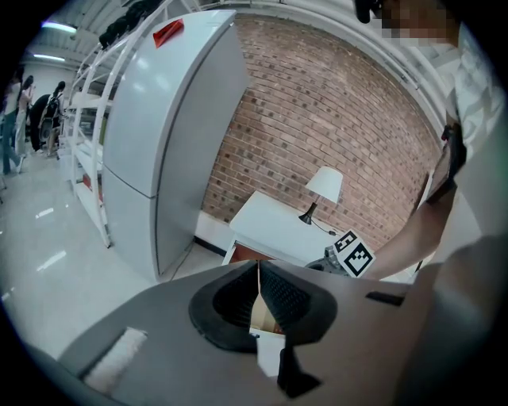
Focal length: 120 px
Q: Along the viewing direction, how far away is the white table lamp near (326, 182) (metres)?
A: 0.621
